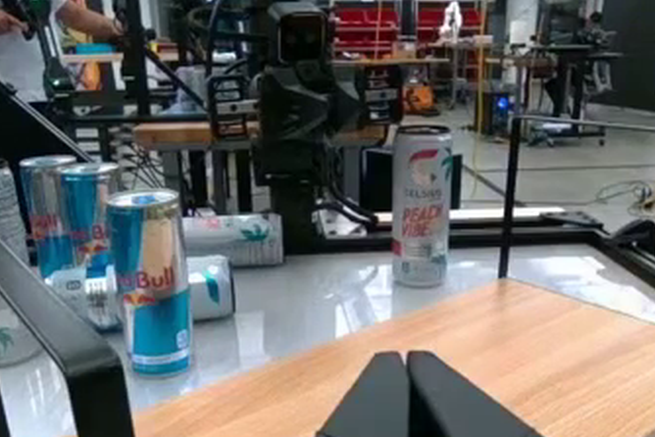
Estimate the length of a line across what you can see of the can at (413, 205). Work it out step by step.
Actual size ~ 5.6 cm
Edges: (393, 205), (450, 205)
Size in the image = 450 - 393 = 57 px
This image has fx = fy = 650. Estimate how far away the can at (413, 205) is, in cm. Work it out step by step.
Distance from the camera = focal length * actual size / size in the image = 650 * 5.6 / 57 = 63.9 cm
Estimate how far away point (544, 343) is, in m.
0.41
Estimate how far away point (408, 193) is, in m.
0.63
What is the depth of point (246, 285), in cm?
64.9
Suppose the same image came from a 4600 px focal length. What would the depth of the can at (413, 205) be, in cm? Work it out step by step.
Distance from the camera = focal length * actual size / size in the image = 4600 * 5.6 / 57 = 451.9 cm
